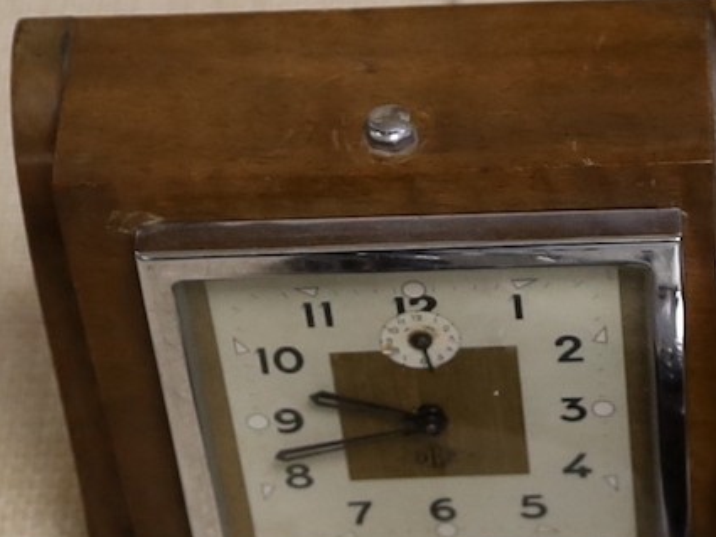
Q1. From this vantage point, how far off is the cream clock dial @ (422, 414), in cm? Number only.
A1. 101.3

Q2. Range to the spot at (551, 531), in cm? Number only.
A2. 104.0

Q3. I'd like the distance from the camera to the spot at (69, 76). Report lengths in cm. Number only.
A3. 97.4

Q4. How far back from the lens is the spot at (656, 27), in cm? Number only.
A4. 99.0

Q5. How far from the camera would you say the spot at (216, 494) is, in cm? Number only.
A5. 102.0

